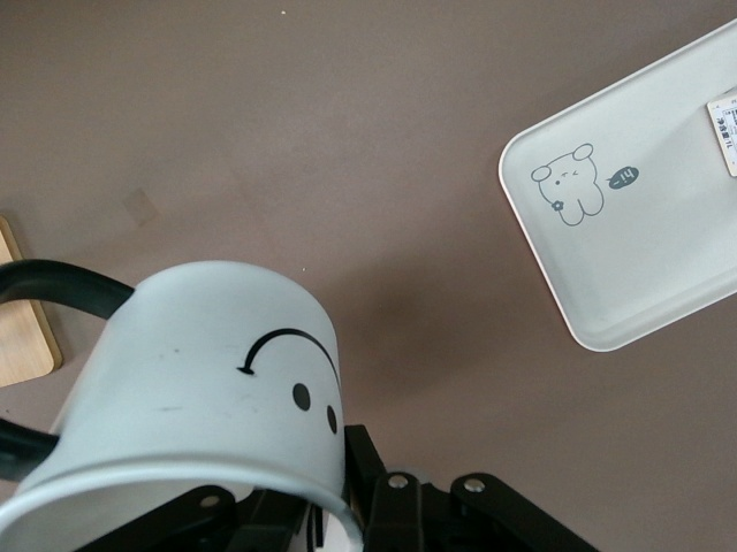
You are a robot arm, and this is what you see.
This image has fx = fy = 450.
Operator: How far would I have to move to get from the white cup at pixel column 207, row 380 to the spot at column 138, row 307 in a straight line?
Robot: Around 0.043 m, point to point.
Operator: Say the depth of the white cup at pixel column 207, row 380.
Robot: Around 0.116 m.
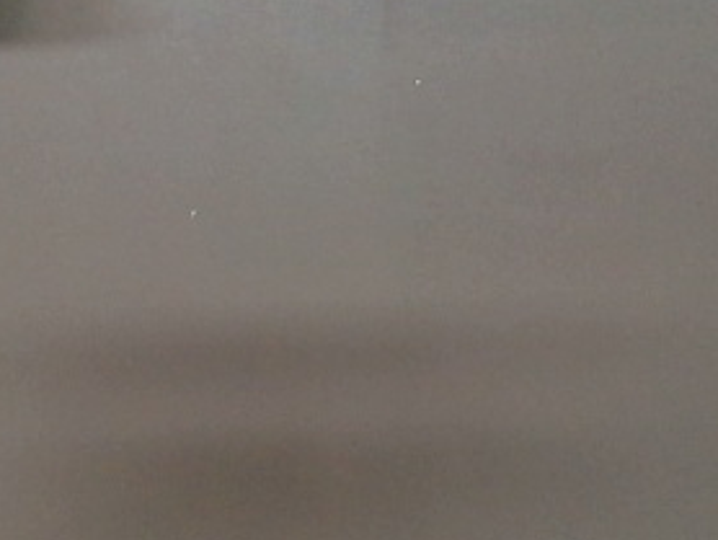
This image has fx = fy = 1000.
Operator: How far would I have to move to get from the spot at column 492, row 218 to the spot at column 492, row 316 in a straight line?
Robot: Around 0.057 m, point to point.
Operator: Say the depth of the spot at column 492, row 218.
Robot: Around 0.575 m.
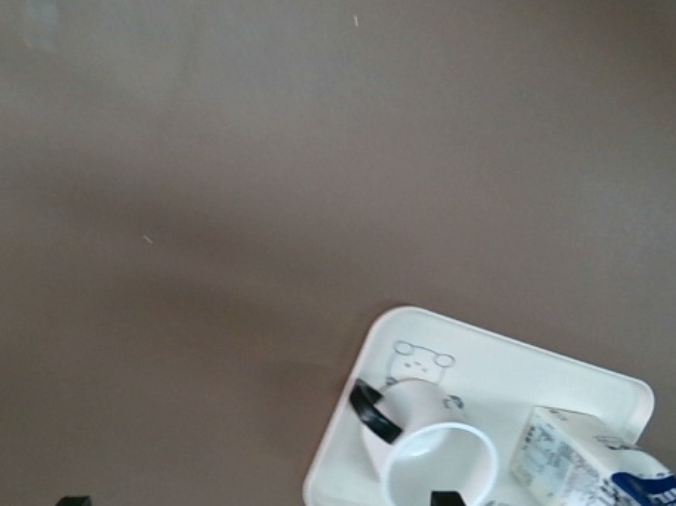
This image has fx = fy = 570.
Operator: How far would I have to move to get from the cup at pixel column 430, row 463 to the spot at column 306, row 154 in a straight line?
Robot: Around 0.311 m, point to point.
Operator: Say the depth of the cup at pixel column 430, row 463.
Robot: Around 0.535 m.
